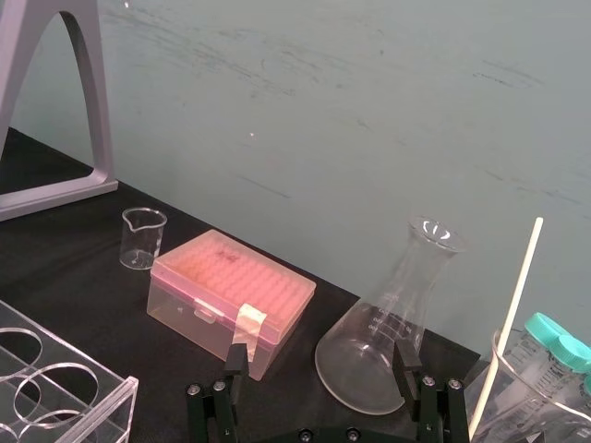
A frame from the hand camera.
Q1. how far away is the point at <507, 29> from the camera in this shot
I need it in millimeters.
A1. 512 millimeters

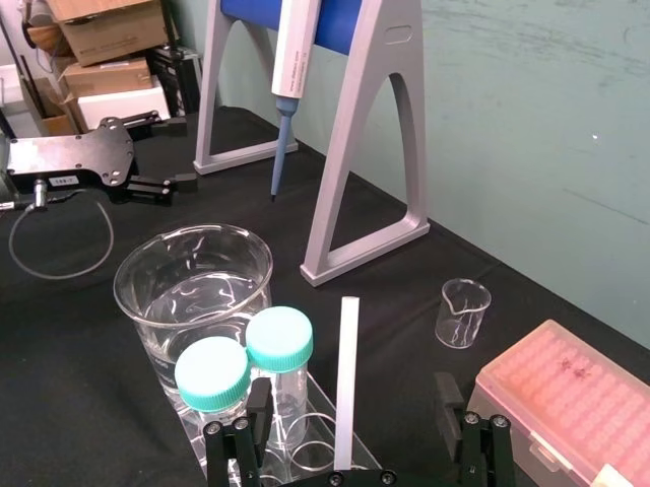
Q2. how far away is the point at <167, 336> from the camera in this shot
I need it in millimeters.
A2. 216 millimeters

